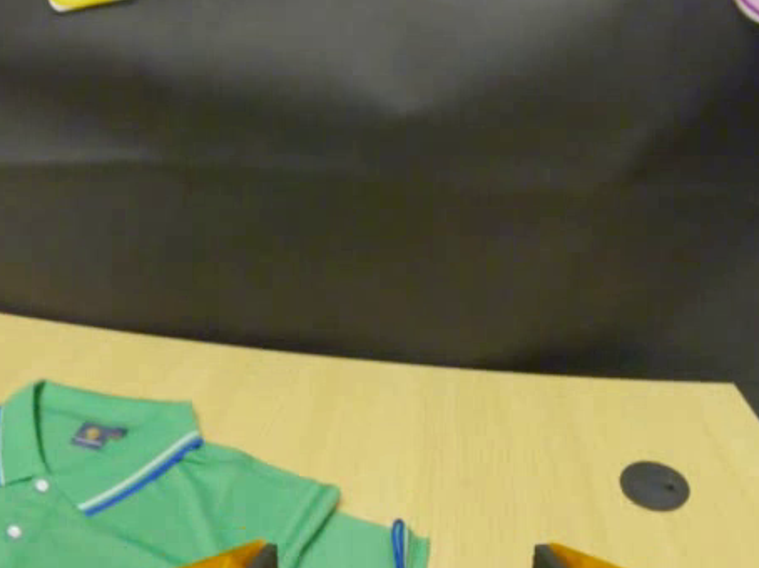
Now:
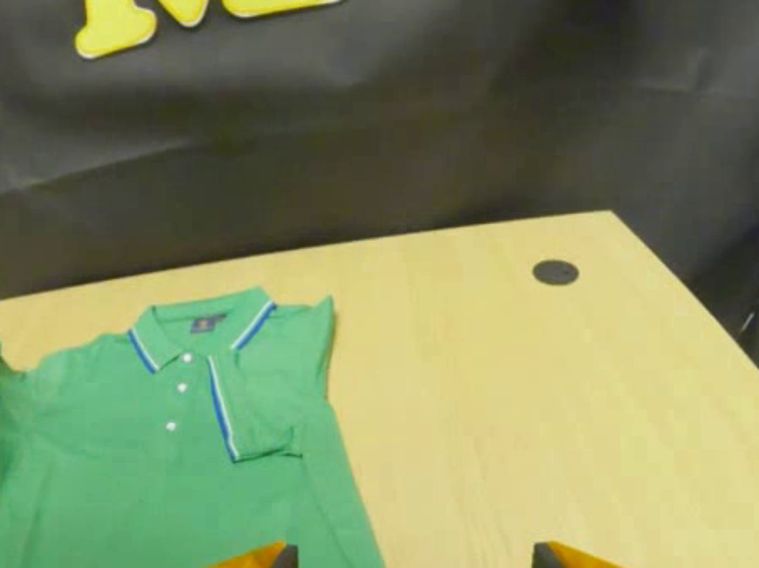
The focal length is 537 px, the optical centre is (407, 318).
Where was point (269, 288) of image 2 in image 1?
[205, 407]
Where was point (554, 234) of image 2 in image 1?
[657, 415]
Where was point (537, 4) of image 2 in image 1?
[726, 50]
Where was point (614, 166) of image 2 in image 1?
[757, 321]
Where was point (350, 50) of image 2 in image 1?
[419, 56]
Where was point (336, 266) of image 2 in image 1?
[317, 397]
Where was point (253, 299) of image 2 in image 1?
[173, 420]
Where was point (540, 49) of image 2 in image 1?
[711, 124]
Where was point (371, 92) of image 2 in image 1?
[439, 131]
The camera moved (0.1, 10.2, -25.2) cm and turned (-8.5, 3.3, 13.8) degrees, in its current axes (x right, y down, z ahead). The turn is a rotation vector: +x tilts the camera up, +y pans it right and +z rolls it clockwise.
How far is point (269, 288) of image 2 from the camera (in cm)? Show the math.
Match in image 1: (205, 407)
Lens distortion: too large to triangulate
Estimated depth ≈ 65.2 cm
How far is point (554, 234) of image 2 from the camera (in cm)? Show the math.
Match in image 1: (657, 415)
Lens distortion: too large to triangulate
Estimated depth ≈ 68.7 cm
